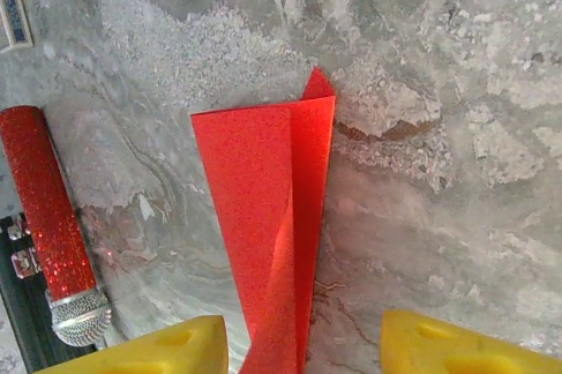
### What's the planar correction from the current tool axis to the red paper sheet located at 263,152 (centimeters)? Reply in plain English.
1.4cm left and 0.6cm up should do it.

### Would the red paper sheet located at 263,152 remain out ahead of the end effector after it moves 6.2cm forward? Answer yes or no.
yes

